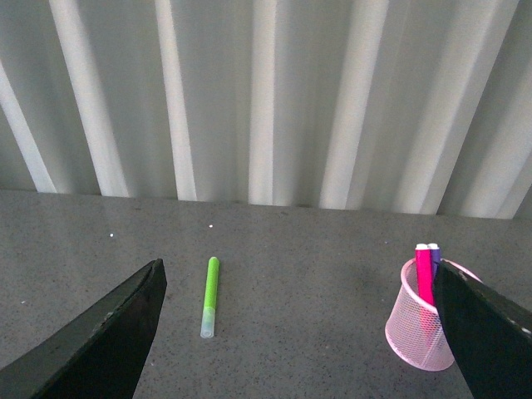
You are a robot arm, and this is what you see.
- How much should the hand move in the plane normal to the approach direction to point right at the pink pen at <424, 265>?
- 15.5 cm to the right, then 15.6 cm down
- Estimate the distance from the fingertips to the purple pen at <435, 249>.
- ~29.3 cm
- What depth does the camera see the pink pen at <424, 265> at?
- ~34.2 cm
